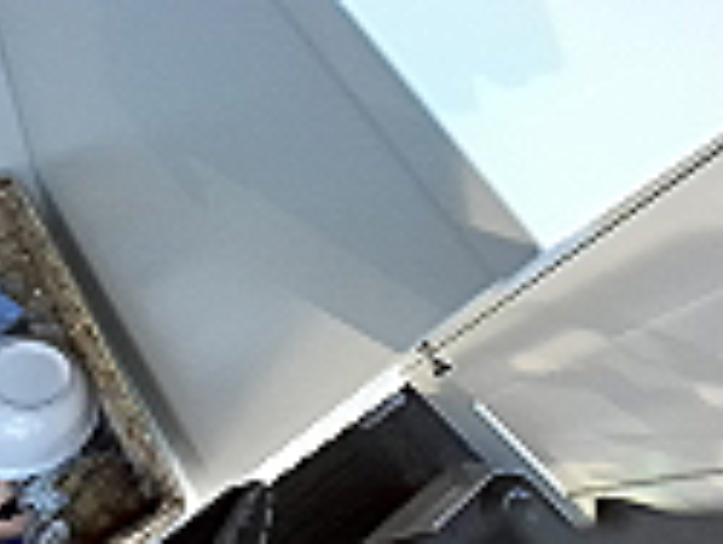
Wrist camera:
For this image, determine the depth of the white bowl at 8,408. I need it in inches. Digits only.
22.2

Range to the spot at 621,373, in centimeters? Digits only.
61.6

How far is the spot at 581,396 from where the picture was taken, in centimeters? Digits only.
68.0

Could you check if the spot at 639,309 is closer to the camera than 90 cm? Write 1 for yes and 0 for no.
1

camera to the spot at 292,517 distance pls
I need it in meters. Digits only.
0.802

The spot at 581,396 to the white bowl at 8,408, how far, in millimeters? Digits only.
696

